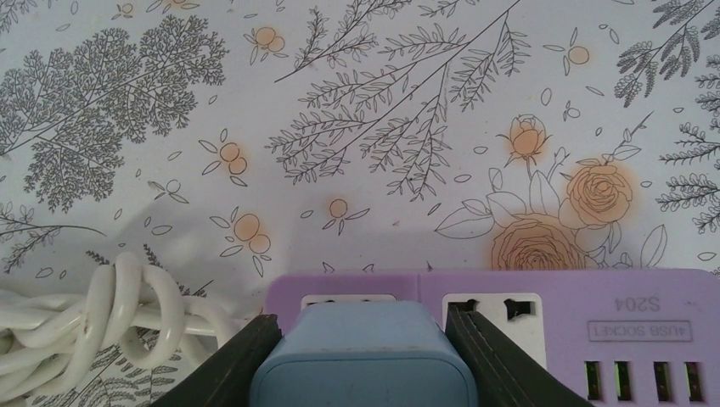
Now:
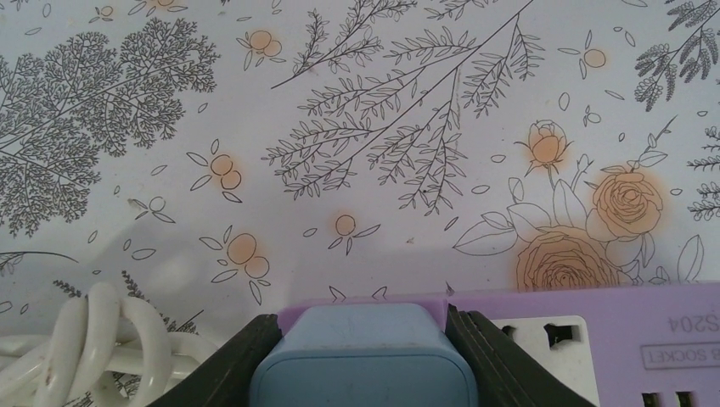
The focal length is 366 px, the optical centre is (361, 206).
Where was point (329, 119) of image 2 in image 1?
[326, 111]
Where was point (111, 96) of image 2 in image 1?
[132, 88]
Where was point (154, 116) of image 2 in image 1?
[170, 107]
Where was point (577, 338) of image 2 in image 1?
[533, 313]
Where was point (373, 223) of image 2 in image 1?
[363, 207]
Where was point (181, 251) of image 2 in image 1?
[194, 228]
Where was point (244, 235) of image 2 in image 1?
[249, 215]
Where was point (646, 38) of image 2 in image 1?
[630, 36]
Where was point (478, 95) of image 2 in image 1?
[465, 90]
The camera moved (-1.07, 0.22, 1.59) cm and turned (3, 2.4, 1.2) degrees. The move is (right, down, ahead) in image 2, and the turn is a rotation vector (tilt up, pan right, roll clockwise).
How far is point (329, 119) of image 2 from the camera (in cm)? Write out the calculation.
Same point in image 1: (326, 111)
Lens distortion: small
With the camera's turn undone = (326, 111) rotated by (-3, -2.4, -1.2) degrees = (309, 132)
Disparity in x = 309 - 329 = -20 px
Pixels from centre = 309 - 361 = -52 px
Depth = (focal length * move right - pixels from centre * move ahead) / disparity = (366 * (-1.07) - (-52) * 1.59) / (-20) = (-391.62 - (-82.68)) / (-20) = -308.94 / (-20) = 15.4 cm
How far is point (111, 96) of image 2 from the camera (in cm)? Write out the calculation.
Same point in image 1: (132, 88)
Lens distortion: small
With the camera's turn undone = (132, 88) rotated by (-3, -2.4, -1.2) degrees = (112, 111)
Disparity in y = 111 - 96 = 15 px
Pixels from centre = 111 - 206 = -95 px
Depth = (focal length * move down - pixels from centre * move ahead) / disparity = (366 * 0.22 - (-95) * 1.59) / 15 = (80.52 - (-151.05)) / 15 = 231.57 / 15 = 15.4 cm
